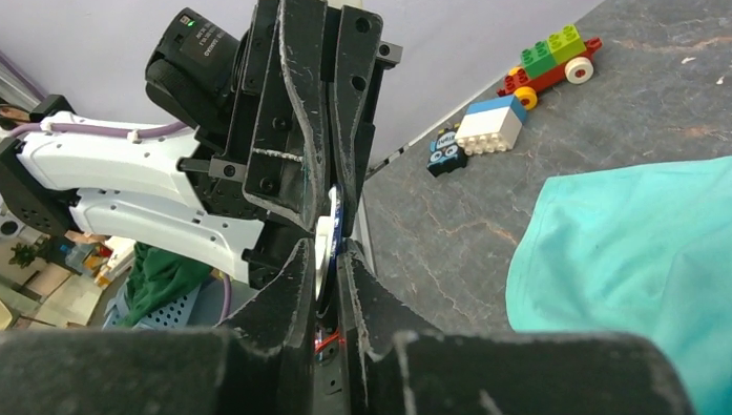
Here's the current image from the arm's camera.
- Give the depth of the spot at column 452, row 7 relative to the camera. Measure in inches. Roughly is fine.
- The spot at column 452, row 7 sits about 25 inches away.
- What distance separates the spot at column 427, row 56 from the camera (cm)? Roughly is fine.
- Close to 68 centimeters.
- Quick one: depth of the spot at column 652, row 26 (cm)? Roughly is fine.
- The depth is 50 centimeters.
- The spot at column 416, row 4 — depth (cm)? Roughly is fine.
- 63 centimeters or so.
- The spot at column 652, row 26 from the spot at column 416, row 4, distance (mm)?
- My estimate is 284 millimeters.
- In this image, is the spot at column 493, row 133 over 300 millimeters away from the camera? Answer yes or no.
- yes
